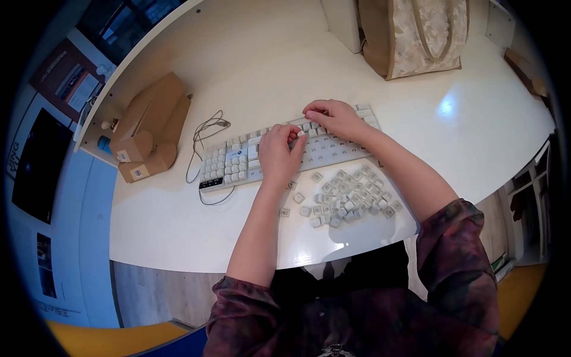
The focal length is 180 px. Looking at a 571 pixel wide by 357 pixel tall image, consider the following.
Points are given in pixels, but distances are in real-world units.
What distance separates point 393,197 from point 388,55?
12.21 inches

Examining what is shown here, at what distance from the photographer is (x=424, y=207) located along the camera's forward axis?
0.696 feet

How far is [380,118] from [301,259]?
371 millimetres

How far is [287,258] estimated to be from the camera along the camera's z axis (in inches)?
12.16

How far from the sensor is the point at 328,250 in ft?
0.964

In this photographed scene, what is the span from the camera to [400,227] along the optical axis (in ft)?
0.859

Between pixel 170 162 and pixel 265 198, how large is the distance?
15.04 inches

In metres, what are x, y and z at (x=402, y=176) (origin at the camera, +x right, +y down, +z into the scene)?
(0.187, 0.002, 0.238)

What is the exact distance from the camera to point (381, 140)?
10.19 inches

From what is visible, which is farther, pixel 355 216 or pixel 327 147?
pixel 327 147

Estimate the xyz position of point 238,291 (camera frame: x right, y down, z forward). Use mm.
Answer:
(-68, 182, 240)

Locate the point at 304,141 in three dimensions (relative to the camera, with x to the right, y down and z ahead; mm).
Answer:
(45, -66, 353)

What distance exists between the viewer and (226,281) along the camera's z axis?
26.7cm

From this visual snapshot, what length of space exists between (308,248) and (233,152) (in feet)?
0.871

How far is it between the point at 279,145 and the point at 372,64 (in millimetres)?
351

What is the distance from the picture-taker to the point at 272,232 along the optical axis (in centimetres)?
30.6

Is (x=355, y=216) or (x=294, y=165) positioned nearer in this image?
(x=355, y=216)

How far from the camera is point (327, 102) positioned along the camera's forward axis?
12.39 inches

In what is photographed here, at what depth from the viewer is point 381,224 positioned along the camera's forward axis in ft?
0.899

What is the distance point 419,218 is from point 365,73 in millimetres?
381
